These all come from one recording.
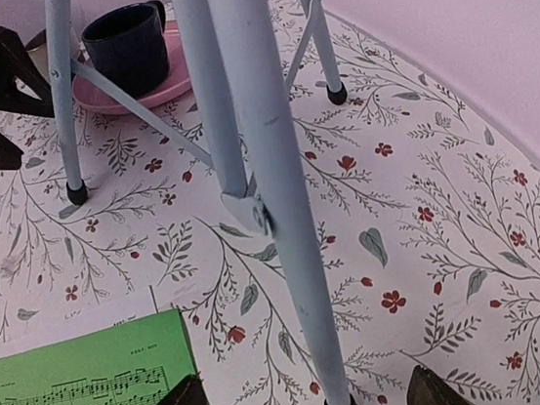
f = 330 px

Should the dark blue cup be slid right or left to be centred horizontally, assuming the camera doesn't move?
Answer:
Right
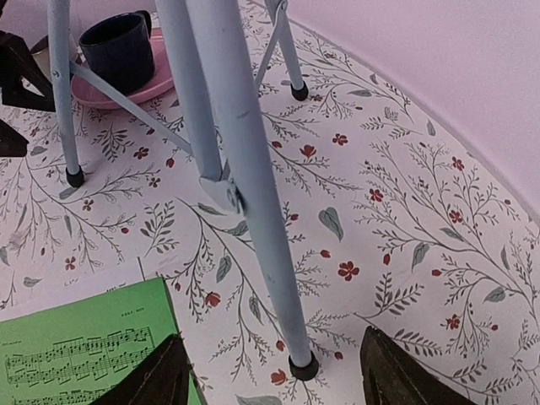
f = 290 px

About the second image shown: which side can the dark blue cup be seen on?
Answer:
Left
